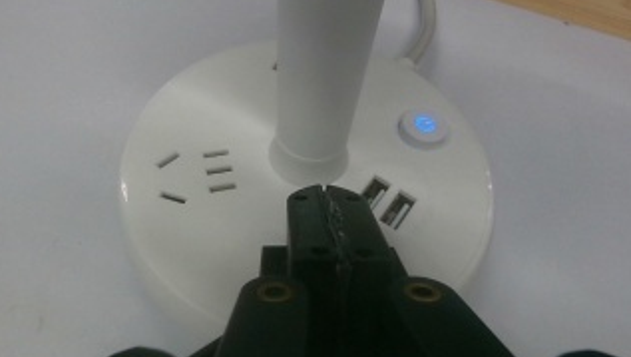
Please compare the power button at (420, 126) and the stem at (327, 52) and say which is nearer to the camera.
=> Closer: the stem
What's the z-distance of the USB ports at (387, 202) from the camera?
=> Looks like 0.129 m.
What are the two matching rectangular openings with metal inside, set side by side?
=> USB ports
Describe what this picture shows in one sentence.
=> A dark gripper is pointed at a round white base with an upright post, power sockets, USB ports and a blue-lit button, on a pale surface.
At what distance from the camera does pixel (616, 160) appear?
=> It's about 0.194 m away.
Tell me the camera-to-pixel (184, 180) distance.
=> Close to 0.126 m.
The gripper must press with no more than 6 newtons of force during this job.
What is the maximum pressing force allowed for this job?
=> The maximum pressing force allowed is 6 newtons.
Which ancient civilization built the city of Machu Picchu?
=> The Inca
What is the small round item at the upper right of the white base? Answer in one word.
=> Button
